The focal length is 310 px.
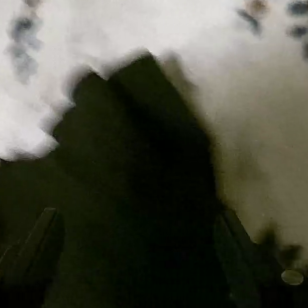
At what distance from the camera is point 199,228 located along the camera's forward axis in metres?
0.15

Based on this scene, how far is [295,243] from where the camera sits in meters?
0.13

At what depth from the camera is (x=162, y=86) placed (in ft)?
0.57

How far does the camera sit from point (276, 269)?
0.08 m

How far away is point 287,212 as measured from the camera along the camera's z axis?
136 mm

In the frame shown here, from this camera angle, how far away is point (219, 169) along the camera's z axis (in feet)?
0.52
